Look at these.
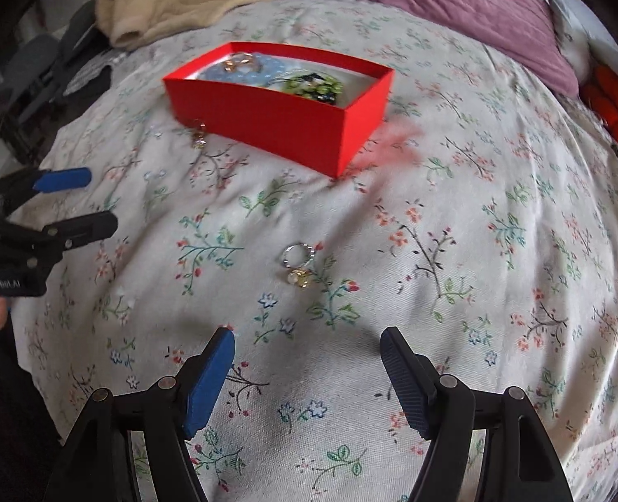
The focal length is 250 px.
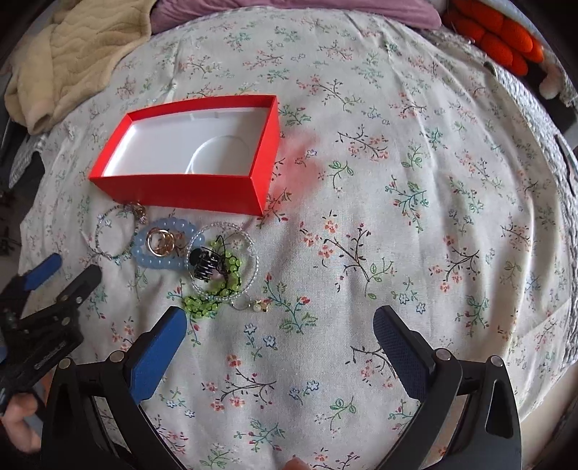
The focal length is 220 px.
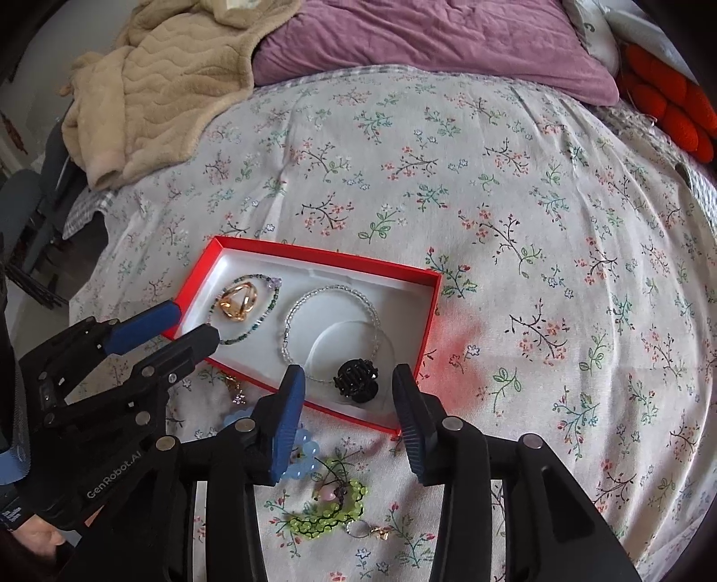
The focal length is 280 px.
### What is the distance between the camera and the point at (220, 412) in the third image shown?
The point at (220, 412) in the third image shown lies at roughly 19 cm from the camera.

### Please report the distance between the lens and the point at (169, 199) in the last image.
The point at (169, 199) in the last image is at a depth of 38 cm.

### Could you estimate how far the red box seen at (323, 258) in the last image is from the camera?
In camera coordinates, the red box seen at (323, 258) in the last image has a depth of 18 cm.

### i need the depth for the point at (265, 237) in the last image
The point at (265, 237) in the last image sits 26 cm from the camera.

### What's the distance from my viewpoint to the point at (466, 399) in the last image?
In camera coordinates, the point at (466, 399) in the last image has a depth of 16 cm.

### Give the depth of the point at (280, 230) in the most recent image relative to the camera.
The point at (280, 230) in the most recent image has a depth from the camera of 26 cm.

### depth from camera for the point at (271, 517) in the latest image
From the look of it, the point at (271, 517) in the latest image is 15 cm from the camera.

